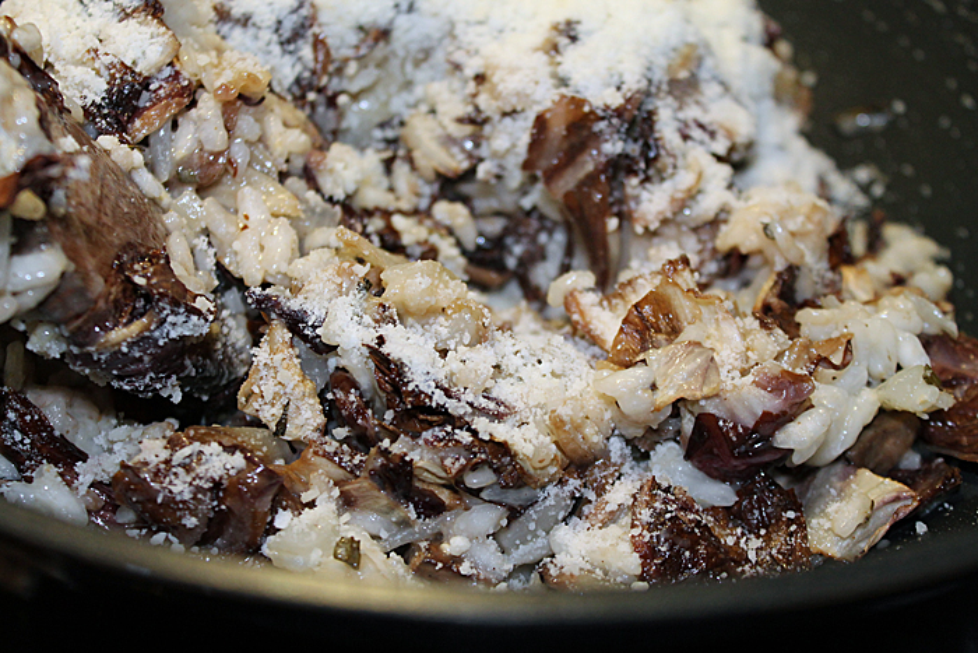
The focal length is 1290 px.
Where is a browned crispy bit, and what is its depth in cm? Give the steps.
Location: (576, 172)
Opposite edges: (555, 101), (607, 283)
Span in the image = √((607 − 555)² + (283 − 101)²) = 189 px
Physical span ≈ 2.7 cm
Depth = focal length × physical span / span in the image = 1290 × 2.7 / 189 = 18.4 cm
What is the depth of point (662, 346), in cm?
16.1
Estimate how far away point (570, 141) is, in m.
0.184
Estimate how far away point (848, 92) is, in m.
0.231
